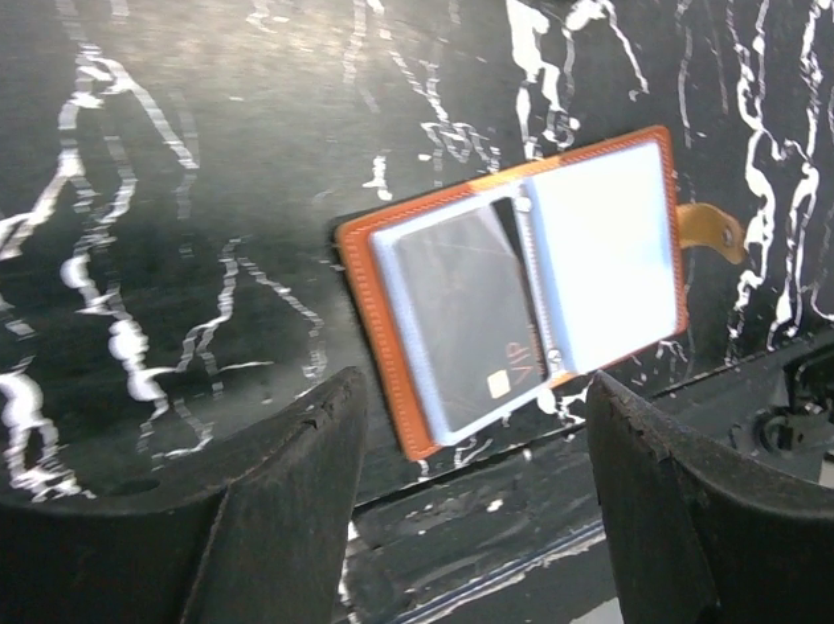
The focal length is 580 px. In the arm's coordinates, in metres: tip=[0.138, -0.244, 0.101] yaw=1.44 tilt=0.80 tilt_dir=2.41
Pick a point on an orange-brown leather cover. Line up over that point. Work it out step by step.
Orange-brown leather cover: pixel (355, 230)
Going straight down, the gripper lands at: (373, 316)
Error right in the picture: about -0.004 m
Error up in the picture: about 0.032 m
Picture right, in the arm's axes = (cos(yaw), sin(yaw)) = (cos(1.44), sin(1.44)) = (0.130, 0.991)
Picture up, in the arm's axes = (-sin(yaw), cos(yaw)) = (-0.991, 0.130)
Move = error right * picture right + error up * picture up = -0.004 * (0.130, 0.991) + 0.032 * (-0.991, 0.130) = (-0.032, 0.000) m
New position = tip + move = (0.138, -0.244) + (-0.032, 0.000) = (0.106, -0.244) m
Length of the move = sqrt((-0.032)^2 + 0.000^2) = 0.032 m
Lined up before the move (within 0.02 m)? 0.032 >= 0.02, so no
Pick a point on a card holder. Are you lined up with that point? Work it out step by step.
Card holder: pixel (479, 261)
Going straight down, the gripper lands at: (373, 316)
Error right in the picture: about 0.043 m
Error up in the picture: about 0.018 m
Picture right, in the arm's axes = (cos(yaw), sin(yaw)) = (cos(1.44), sin(1.44)) = (0.130, 0.991)
Picture up, in the arm's axes = (-sin(yaw), cos(yaw)) = (-0.991, 0.130)
Move = error right * picture right + error up * picture up = 0.043 * (0.130, 0.991) + 0.018 * (-0.991, 0.130) = (-0.012, 0.045) m
New position = tip + move = (0.138, -0.244) + (-0.012, 0.045) = (0.126, -0.199) m
Length of the move = sqrt((-0.012)^2 + 0.045^2) = 0.047 m
Lined up (within 0.02 m)? 0.047 >= 0.02, so no
